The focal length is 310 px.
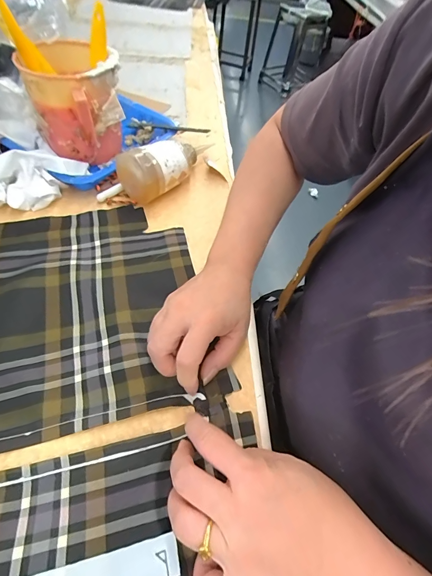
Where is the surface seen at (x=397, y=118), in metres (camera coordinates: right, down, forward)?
(0.123, -0.115, 0.210)

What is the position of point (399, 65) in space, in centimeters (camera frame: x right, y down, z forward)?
(12.0, -14.6, 20.3)

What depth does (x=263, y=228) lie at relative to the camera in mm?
333

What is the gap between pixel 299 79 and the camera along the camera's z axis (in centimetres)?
233.4

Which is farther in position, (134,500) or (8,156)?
(8,156)

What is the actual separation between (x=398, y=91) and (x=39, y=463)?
1.212 feet

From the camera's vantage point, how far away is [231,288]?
0.285 metres

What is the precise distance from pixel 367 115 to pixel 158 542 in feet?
1.118

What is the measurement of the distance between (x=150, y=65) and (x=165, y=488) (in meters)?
0.819

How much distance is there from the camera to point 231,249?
311 mm

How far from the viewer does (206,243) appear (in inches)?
15.35

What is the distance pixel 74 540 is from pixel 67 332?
168 millimetres

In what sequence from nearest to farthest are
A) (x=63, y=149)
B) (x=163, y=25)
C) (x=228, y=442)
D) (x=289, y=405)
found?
(x=228, y=442) → (x=289, y=405) → (x=63, y=149) → (x=163, y=25)

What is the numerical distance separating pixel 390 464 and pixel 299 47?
9.060 feet

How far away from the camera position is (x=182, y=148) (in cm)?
42.9

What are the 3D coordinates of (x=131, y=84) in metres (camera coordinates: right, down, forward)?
(-0.171, -0.414, 0.628)

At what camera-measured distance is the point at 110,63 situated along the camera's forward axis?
15.30 inches

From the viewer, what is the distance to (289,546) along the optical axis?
17.4 centimetres

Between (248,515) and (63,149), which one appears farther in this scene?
(63,149)

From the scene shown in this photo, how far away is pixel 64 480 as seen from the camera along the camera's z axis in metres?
0.234

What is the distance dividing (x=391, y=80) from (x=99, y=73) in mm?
339

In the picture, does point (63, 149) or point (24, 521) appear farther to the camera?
point (63, 149)

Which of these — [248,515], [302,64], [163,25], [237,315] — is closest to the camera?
[248,515]
